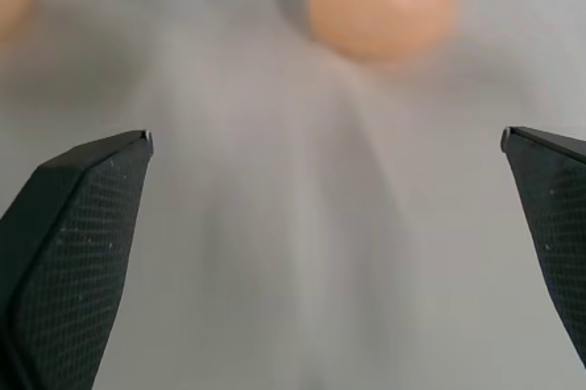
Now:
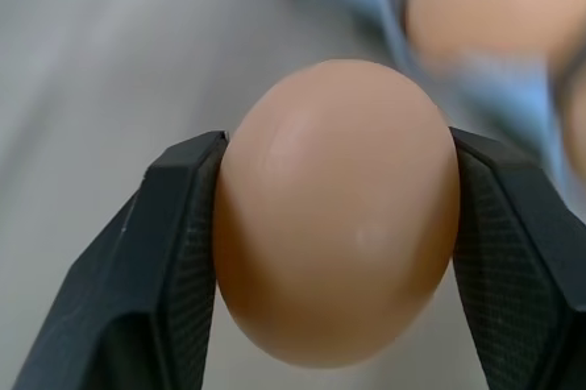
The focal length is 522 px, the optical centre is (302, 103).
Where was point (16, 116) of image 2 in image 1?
out of view
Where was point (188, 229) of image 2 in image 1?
on the gripper
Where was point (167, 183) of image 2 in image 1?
on the gripper
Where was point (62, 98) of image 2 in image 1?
out of view
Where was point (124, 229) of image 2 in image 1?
on the gripper
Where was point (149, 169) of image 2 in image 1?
on the gripper
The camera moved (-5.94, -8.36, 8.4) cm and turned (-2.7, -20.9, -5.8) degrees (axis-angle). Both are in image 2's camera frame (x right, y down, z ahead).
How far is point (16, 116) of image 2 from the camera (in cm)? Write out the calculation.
In image 1: out of view, so can't triangulate
Depth ≈ 16.4 cm
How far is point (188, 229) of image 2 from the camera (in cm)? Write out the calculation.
In image 1: it moves with the camera, so can't triangulate
Depth ≈ 6.7 cm
